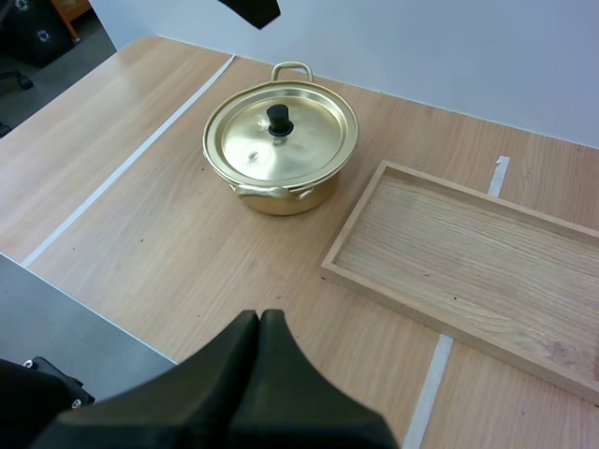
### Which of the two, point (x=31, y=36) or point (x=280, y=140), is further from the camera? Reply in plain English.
Point (x=31, y=36) is further away.

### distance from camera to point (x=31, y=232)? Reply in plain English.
Somewhere near 439 millimeters.

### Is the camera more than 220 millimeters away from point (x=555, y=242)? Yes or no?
Yes.

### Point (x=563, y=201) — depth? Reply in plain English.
I'd estimate 404 millimeters.

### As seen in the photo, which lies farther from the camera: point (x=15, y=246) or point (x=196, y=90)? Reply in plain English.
Point (x=196, y=90).

